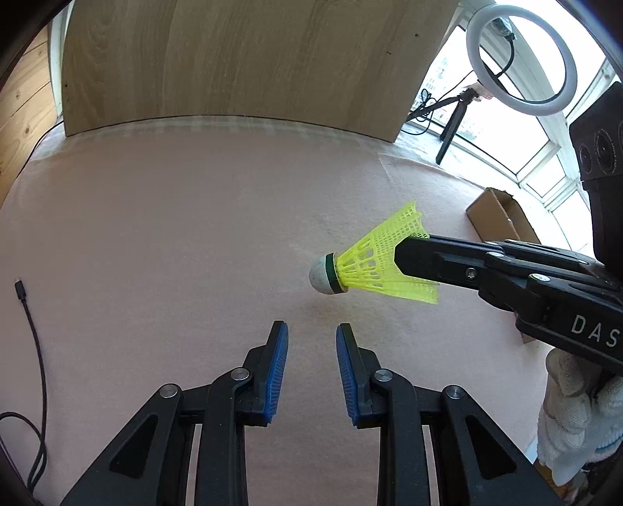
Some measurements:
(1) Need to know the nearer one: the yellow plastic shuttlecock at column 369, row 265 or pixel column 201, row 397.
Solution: pixel column 201, row 397
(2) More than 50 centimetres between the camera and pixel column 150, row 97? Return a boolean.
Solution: false
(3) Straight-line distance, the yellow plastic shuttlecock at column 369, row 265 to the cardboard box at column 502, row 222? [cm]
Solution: around 31.3 centimetres
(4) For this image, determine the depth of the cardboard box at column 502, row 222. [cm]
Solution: around 28.1 centimetres
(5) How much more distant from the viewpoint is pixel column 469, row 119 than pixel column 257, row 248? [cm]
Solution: around 33.5 centimetres
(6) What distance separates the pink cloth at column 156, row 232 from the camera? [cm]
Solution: around 16.3 centimetres
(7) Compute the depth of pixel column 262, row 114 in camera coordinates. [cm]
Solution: around 28.1 centimetres
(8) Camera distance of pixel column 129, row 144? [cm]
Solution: around 19.3 centimetres
